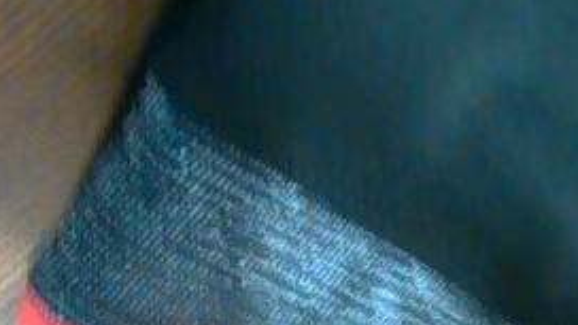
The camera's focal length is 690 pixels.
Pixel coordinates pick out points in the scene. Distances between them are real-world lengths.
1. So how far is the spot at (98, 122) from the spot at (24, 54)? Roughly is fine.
16 mm
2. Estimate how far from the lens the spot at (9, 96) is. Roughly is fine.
125 mm
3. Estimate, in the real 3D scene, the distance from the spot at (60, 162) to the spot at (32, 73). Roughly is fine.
17 mm
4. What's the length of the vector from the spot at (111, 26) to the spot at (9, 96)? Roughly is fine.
22 mm
